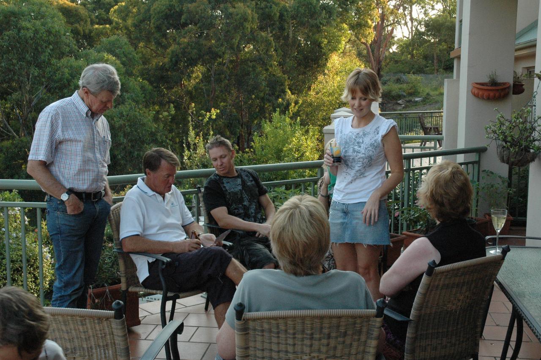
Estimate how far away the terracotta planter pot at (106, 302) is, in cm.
315.4
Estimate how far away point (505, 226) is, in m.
5.207
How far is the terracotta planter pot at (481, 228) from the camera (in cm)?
493.8
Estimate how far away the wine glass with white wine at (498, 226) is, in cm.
295.5
